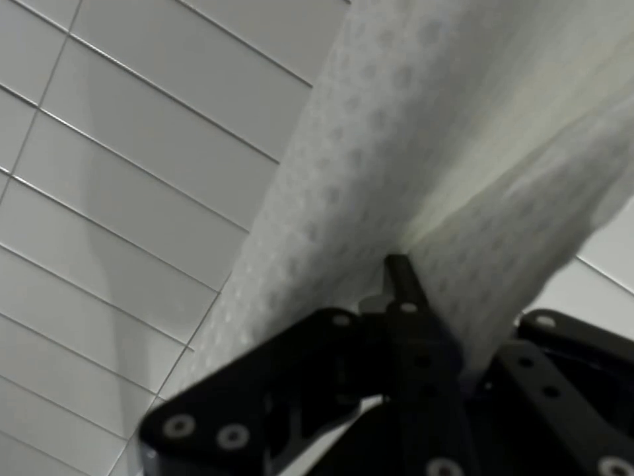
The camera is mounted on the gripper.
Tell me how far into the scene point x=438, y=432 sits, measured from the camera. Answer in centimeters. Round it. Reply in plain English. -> In camera coordinates, point x=438, y=432 has a depth of 8 cm.
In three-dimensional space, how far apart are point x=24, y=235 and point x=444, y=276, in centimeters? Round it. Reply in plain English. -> Measured point to point, point x=24, y=235 and point x=444, y=276 are 43 cm apart.
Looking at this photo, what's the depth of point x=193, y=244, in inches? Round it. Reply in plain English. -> The range from the camera to point x=193, y=244 is 17 in.
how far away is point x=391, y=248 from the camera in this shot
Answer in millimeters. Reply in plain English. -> The range from the camera to point x=391, y=248 is 172 mm.
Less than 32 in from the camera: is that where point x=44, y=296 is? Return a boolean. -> True
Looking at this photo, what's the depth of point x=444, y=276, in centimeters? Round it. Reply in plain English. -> Point x=444, y=276 sits 14 cm from the camera.
